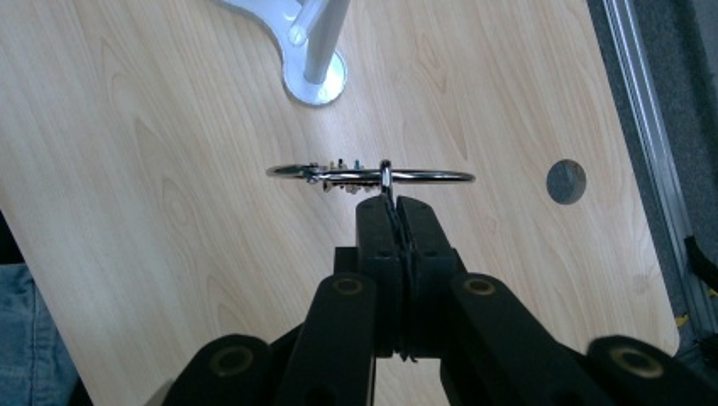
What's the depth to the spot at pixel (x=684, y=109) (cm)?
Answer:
119.6
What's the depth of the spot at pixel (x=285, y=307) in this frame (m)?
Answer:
0.352
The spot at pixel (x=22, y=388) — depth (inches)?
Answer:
13.2
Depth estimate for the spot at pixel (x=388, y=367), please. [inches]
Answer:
14.8
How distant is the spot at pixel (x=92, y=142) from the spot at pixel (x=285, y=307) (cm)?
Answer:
22.3
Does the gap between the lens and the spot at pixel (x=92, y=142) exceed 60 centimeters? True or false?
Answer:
false
